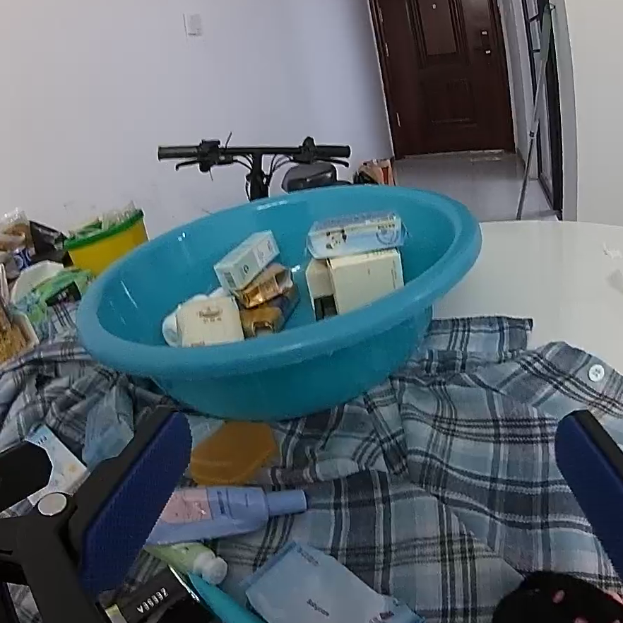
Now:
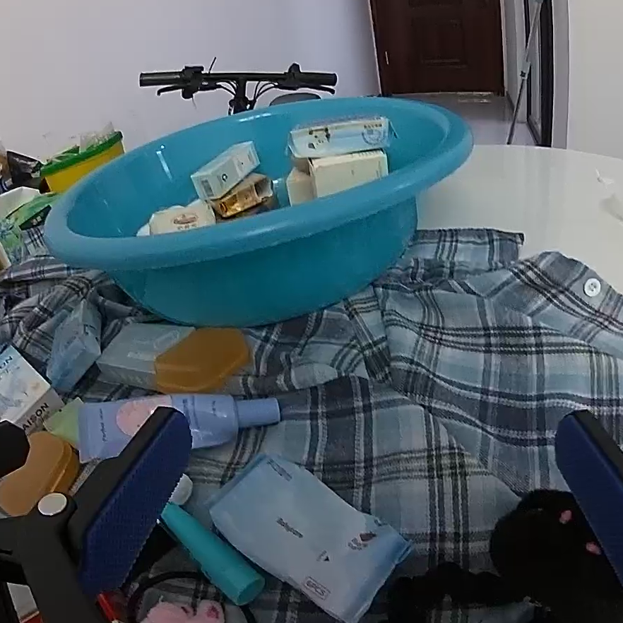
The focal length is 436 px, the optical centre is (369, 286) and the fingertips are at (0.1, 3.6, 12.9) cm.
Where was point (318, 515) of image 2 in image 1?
[343, 596]
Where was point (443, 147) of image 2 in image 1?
[454, 249]
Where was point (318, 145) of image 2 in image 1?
[335, 246]
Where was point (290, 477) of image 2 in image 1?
[317, 563]
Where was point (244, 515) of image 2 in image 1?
[276, 596]
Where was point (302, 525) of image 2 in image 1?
[329, 605]
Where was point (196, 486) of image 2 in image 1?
[230, 567]
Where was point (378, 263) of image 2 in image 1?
[395, 358]
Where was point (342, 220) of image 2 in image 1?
[361, 336]
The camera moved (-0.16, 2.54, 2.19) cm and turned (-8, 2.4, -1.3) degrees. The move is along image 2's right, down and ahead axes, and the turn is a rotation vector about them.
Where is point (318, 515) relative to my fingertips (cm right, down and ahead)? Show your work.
In image 1: (343, 596)
Lens distortion: too large to triangulate
Depth ≈ 15.4 cm
Right of the camera ≈ -2.0 cm
Down from the camera ≈ 9.0 cm
From the fingertips = (right, down, depth) - fingertips = (-2.0, 9.0, 15.4) - (0.1, 3.6, 12.9) = (-2.1, 5.4, 2.5) cm
If I closed now, would that point be between the fingertips? no
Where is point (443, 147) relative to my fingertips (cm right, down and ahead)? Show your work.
In image 1: (454, 249)
Lens distortion: too large to triangulate
Depth ≈ 25.8 cm
Right of the camera ≈ 4.6 cm
Down from the camera ≈ -8.6 cm
From the fingertips = (right, down, depth) - fingertips = (4.6, -8.6, 25.8) - (0.1, 3.6, 12.9) = (4.5, -12.2, 12.9) cm
If I closed now, would that point be between the fingertips? no
